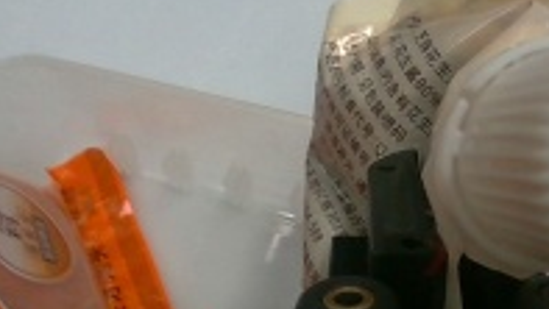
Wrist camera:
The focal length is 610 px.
1. is the camera less than 0.076 m away from the beige spouted pouch seen at column 388, row 87
(yes/no)
no
2. is the camera less than 0.5 m away from the spot at pixel column 179, row 6
(yes/no)
yes
3. is the camera less than 0.19 m away from the spot at pixel column 352, row 196
(yes/no)
yes
4. is the camera less than 0.09 m away from the spot at pixel column 199, row 257
(yes/no)
no
5. is the camera less than 0.2 m away from the spot at pixel column 82, row 43
(yes/no)
no
6. is the camera less than 0.1 m away from the spot at pixel column 124, row 290
(yes/no)
no
7. Estimate the camera's range to the spot at pixel column 299, row 201. Answer in a sentence.
The distance between the lens and the spot at pixel column 299, row 201 is 0.219 m.
8. For this image, determine the depth of the spot at pixel column 232, row 76. Answer in a sentence.
Seen from the camera, the spot at pixel column 232, row 76 lies at a depth of 0.264 m.
